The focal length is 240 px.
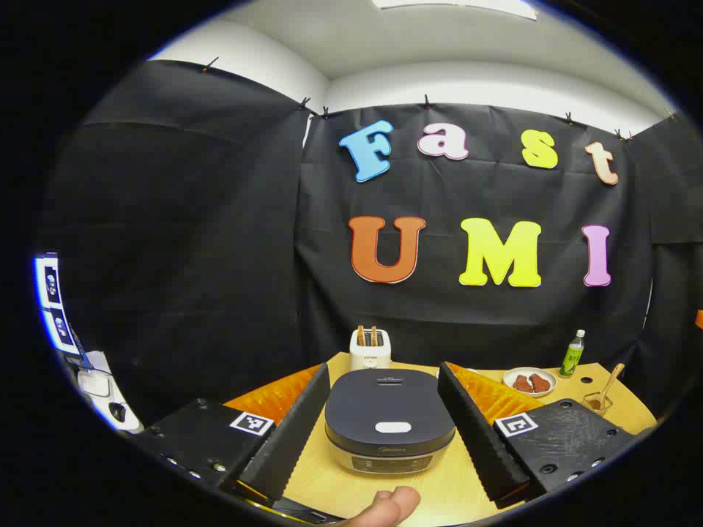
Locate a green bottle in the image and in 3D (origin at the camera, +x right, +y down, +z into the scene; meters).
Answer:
[572, 353], at (0.688, 0.338, 0.436)

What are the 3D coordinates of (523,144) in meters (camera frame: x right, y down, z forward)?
(0.704, -0.602, 0.668)

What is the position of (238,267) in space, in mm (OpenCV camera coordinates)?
(-423, 15, 792)

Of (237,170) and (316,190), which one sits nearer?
(237,170)

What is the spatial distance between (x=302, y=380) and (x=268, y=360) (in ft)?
2.898

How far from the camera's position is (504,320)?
712mm

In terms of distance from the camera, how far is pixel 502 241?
742mm

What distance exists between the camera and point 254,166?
0.803 m

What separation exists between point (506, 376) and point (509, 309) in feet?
0.961

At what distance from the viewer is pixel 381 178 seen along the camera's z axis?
2.963ft

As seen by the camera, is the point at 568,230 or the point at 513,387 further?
the point at 568,230

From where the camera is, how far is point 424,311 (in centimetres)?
83.2

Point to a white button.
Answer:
(392, 427)

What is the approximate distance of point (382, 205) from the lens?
0.899m

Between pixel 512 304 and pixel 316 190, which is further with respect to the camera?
pixel 316 190

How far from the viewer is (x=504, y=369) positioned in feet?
2.278

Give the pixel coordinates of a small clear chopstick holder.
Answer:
(595, 402)

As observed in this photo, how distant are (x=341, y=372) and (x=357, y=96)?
145.3 cm

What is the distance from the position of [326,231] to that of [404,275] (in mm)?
373

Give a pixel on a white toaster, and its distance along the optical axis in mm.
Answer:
(369, 349), 597 mm

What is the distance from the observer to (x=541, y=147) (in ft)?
2.076
